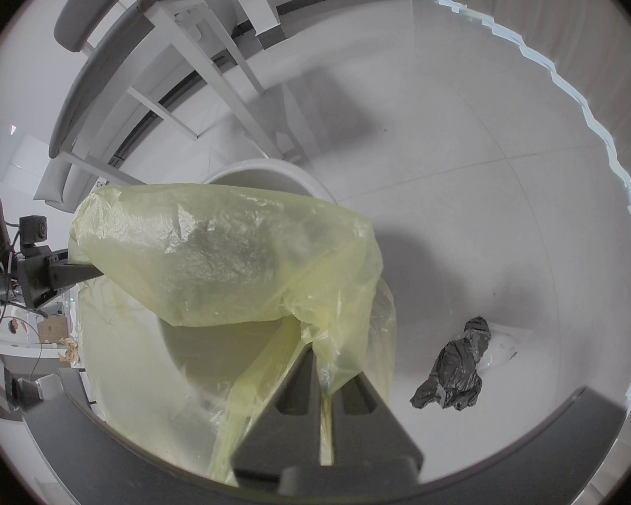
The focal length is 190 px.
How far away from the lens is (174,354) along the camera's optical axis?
5.65 inches

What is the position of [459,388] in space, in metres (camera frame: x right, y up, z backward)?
(0.193, -0.188, -0.179)

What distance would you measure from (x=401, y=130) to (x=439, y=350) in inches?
18.68

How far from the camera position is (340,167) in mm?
397

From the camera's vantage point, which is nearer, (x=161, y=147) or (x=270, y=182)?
(x=270, y=182)

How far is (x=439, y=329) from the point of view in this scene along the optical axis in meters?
0.285

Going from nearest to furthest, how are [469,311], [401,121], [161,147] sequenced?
[469,311], [401,121], [161,147]

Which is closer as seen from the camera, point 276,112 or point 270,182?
point 270,182

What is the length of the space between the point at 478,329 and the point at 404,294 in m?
0.144

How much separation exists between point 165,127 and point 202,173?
75.2 cm

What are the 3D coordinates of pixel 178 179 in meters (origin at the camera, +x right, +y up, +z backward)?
(-0.541, 0.278, -0.612)

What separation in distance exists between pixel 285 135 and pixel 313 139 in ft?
0.308

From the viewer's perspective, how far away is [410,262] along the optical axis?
12.66 inches

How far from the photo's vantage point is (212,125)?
2.017 ft

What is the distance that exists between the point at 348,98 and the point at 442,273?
0.507 metres

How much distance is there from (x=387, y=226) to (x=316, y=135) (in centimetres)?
30.0

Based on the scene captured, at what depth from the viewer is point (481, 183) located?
29.2cm

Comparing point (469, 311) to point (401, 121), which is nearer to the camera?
point (469, 311)

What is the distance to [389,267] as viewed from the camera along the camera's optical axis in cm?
33.3

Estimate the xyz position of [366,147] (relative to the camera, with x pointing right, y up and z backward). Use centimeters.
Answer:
(11.5, 24.1, -38.6)

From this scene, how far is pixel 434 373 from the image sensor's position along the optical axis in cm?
21.0

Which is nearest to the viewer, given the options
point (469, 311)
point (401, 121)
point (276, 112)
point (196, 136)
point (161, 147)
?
point (469, 311)

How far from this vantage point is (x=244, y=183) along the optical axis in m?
0.178
